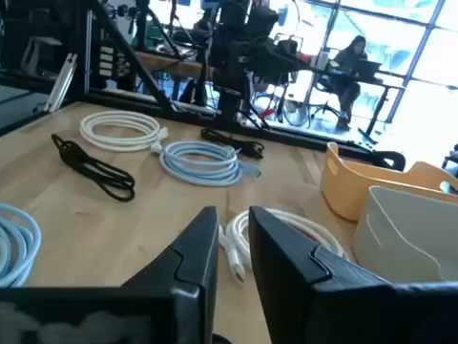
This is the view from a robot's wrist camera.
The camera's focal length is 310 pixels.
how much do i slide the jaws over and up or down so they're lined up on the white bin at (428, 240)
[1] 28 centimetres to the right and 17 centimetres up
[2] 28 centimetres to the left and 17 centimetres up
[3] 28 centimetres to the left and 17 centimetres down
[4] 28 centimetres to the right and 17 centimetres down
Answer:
[4]
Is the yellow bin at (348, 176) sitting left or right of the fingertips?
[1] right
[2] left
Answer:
[1]
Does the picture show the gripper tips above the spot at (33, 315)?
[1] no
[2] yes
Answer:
[2]
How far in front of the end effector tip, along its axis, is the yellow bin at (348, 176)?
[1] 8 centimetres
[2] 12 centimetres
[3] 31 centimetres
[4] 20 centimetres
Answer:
[3]
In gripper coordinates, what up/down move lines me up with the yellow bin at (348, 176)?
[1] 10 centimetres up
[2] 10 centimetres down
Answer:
[2]
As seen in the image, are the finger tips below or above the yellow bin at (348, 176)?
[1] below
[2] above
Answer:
[1]
